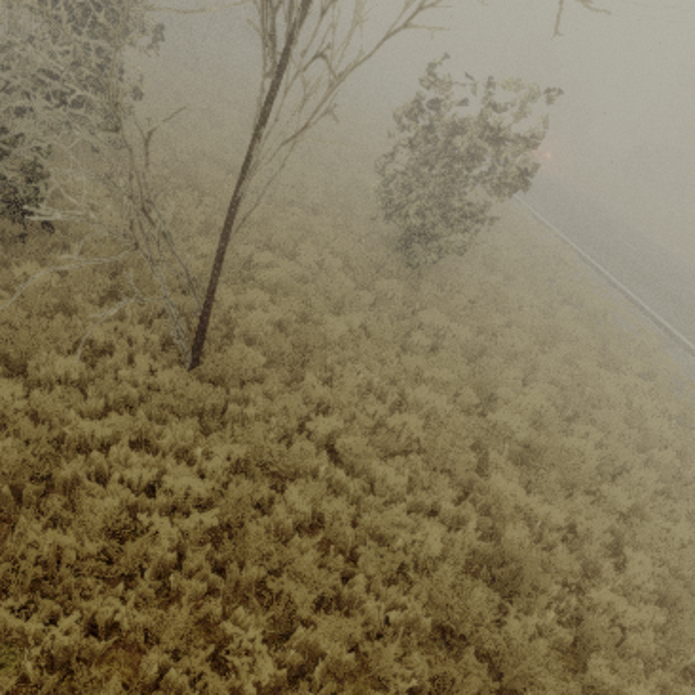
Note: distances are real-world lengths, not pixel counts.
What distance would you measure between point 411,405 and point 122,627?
5.99 meters

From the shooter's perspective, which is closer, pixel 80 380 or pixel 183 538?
pixel 183 538

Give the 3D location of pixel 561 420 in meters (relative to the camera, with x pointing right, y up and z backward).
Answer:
(3.69, -1.32, -11.07)

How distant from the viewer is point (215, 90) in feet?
87.6

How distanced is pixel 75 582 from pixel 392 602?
11.0ft

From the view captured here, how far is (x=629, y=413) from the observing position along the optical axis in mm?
12833

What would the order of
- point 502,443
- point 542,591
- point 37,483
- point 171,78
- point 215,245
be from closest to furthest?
1. point 37,483
2. point 542,591
3. point 502,443
4. point 215,245
5. point 171,78

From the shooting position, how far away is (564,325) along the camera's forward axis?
1542 centimetres

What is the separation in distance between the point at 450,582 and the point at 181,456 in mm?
3681

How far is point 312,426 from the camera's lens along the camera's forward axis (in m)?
8.49

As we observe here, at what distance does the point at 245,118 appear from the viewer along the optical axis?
2374 cm

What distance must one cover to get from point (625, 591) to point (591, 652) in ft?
5.26

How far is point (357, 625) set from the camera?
6.17m

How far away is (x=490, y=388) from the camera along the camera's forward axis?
1136 centimetres

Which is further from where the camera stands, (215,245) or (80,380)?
(215,245)

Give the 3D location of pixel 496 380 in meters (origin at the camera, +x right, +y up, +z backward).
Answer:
(2.70, -0.65, -11.58)

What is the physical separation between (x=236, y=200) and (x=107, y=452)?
363 cm

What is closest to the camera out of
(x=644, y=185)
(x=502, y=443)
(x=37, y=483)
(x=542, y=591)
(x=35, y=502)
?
(x=35, y=502)

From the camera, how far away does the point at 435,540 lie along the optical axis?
7645 millimetres

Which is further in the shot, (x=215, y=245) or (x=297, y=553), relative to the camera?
(x=215, y=245)

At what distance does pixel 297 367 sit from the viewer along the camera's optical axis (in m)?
9.98

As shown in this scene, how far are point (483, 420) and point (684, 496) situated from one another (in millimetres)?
3346

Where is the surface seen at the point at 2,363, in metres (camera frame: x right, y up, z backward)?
(-4.77, -0.23, -7.93)
